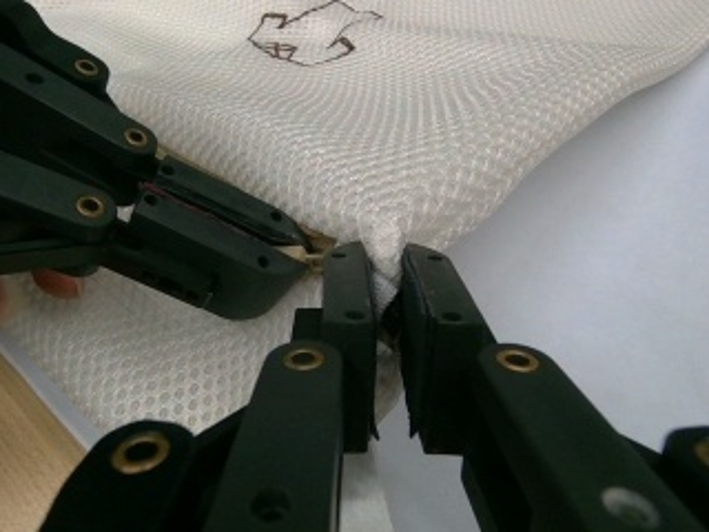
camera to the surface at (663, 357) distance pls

Roughly 15.8cm from the viewpoint.

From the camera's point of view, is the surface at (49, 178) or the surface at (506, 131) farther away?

The surface at (506, 131) is further.

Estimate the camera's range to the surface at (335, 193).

Close to 11.4cm.

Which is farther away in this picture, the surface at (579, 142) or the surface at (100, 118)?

That's the surface at (579, 142).

